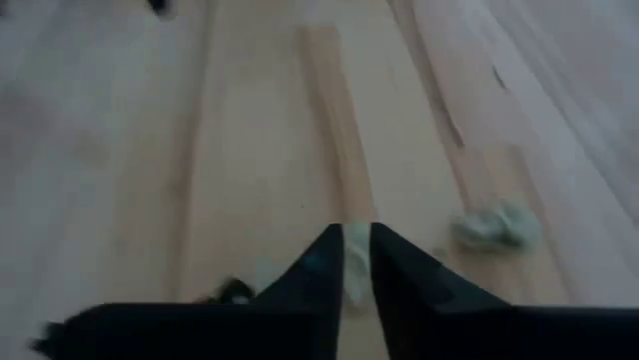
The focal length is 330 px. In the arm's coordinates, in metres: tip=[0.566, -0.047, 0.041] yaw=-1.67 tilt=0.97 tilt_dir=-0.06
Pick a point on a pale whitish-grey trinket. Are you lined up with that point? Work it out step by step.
Pale whitish-grey trinket: at (355, 268)
Spot straight below the gripper: (350, 276)
Error right in the image ≈ 0.003 m
Error up in the image ≈ 0.003 m
Image right, in the arm's axes = (cos(yaw), sin(yaw)) = (cos(-1.67), sin(-1.67)) = (-0.099, -0.995)
Image up, in the arm's axes = (-sin(yaw), cos(yaw)) = (0.995, -0.099)
Move = error right × image right + error up × image up = 0.003 × (-0.099, -0.995) + 0.003 × (0.995, -0.099) = (0.003, -0.003) m
Goal = tip + move = (0.566, -0.047) + (0.003, -0.003) = (0.569, -0.050) m
Length of the move = √(0.003² + (-0.003)²) = 0.004 m
Lined up (within 0.02 m)? 0.004 < 0.02, so yes
